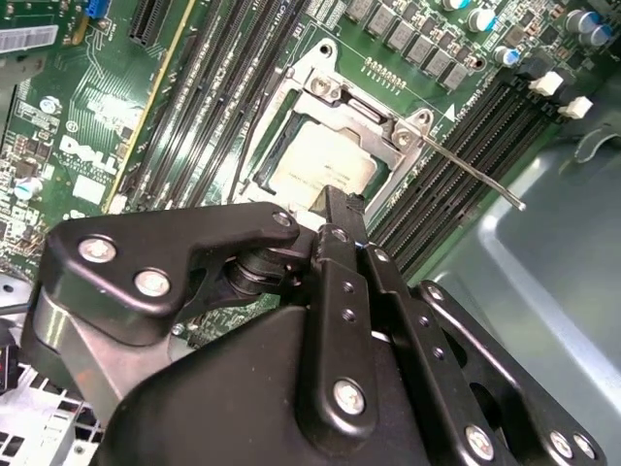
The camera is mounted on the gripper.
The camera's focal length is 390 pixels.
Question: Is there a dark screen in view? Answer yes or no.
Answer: no

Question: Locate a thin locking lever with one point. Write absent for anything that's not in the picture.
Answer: (474, 175)

